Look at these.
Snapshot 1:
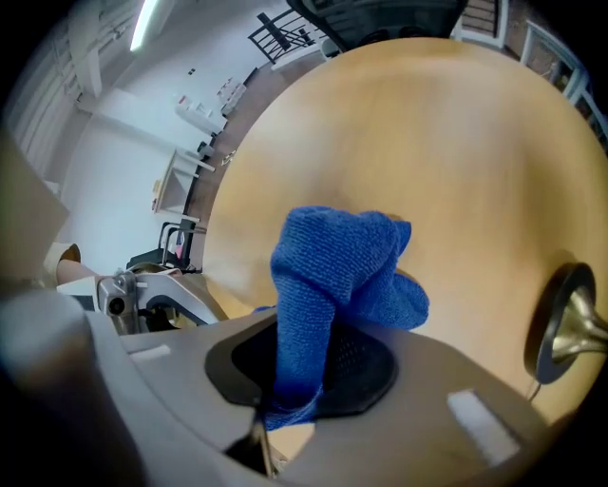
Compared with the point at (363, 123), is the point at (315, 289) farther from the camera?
No

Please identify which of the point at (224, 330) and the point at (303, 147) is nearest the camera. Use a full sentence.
Looking at the point at (224, 330) and the point at (303, 147), the camera sits closer to the point at (224, 330).

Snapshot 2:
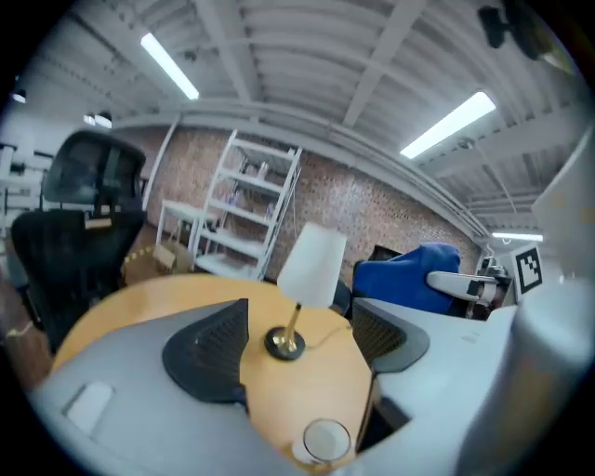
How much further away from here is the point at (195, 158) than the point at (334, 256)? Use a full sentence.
How much farther the point at (195, 158) is than the point at (334, 256) from the camera: 200.0 centimetres.

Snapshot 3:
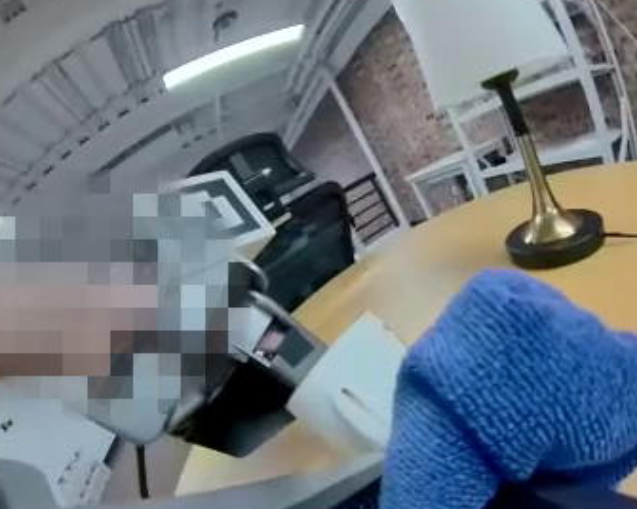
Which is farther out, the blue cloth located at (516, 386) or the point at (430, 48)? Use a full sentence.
In terms of distance to the camera, between the blue cloth located at (516, 386) and the point at (430, 48) the larger belongs to the point at (430, 48).

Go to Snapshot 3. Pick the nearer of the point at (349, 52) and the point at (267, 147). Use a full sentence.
Of the point at (349, 52) and the point at (267, 147), the one in front from the camera's view is the point at (267, 147).

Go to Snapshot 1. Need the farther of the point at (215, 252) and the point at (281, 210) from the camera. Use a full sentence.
Between the point at (215, 252) and the point at (281, 210), the one lying at greater depth is the point at (215, 252).

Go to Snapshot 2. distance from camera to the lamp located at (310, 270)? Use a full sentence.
Seen from the camera, the lamp located at (310, 270) lies at a depth of 31.0 centimetres.

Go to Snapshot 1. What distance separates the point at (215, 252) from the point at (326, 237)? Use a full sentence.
Measured point to point, the point at (215, 252) and the point at (326, 237) are 29.6 centimetres apart.

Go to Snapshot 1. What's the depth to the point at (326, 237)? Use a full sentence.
The camera sees the point at (326, 237) at a depth of 6.9 centimetres.

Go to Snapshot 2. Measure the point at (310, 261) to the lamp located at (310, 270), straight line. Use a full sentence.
distance from the point at (310, 261) to the lamp located at (310, 270) is roughly 1.9 centimetres

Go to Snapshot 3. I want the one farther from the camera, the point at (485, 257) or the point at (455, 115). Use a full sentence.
Of the point at (485, 257) and the point at (455, 115), the one with the larger depth is the point at (455, 115).

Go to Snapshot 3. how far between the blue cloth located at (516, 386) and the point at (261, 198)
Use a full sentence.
Taking depth into account, the blue cloth located at (516, 386) and the point at (261, 198) are 78.0 centimetres apart.

